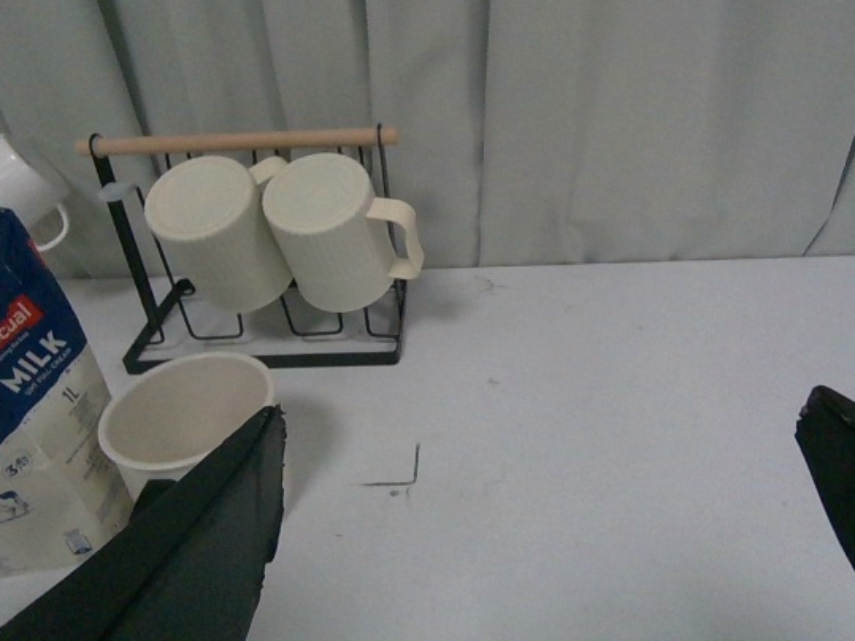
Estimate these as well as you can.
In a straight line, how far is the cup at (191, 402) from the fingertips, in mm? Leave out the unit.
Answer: 358
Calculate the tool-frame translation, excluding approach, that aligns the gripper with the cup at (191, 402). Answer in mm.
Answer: left: 184, then down: 205
